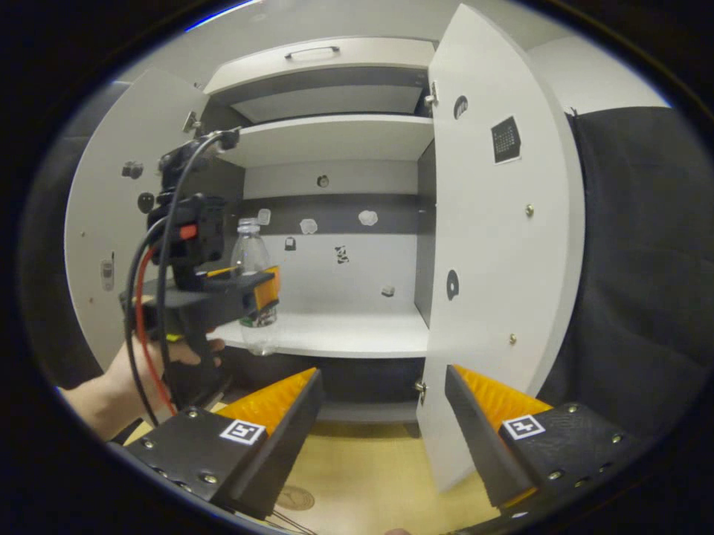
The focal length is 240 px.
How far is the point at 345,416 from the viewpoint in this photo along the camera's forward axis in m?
0.442

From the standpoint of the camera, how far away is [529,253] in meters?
0.125

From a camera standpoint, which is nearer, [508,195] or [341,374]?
[508,195]

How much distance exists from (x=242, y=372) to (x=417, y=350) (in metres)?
0.491

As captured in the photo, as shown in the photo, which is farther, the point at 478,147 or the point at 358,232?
the point at 358,232

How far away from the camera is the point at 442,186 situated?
300 millimetres

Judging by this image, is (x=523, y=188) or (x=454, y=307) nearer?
(x=523, y=188)

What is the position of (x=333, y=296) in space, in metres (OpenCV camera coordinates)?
(-0.064, 0.089, 0.634)

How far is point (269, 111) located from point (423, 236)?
575mm

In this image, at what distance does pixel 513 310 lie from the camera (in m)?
0.142

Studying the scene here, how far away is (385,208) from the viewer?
0.592 meters

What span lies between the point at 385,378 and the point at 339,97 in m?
0.836

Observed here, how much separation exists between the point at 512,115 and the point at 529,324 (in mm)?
172

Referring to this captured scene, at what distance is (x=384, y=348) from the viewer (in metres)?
0.373

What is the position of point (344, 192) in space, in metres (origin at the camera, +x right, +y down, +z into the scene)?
(-0.035, -0.221, 0.588)

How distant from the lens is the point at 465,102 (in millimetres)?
184

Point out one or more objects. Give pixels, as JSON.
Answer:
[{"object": "wooden table", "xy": [364, 475]}, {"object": "bottle", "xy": [251, 254]}]

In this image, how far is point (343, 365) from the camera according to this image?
2.013 feet
